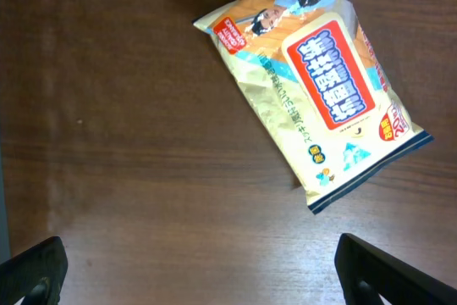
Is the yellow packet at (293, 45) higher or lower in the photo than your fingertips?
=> In the photo, the yellow packet at (293, 45) appears higher than the fingertips.
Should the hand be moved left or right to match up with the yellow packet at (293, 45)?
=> Right.
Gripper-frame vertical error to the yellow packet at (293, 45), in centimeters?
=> You'd move 5.2 cm up.
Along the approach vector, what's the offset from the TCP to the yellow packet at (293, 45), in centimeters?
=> Still 17.9 cm.
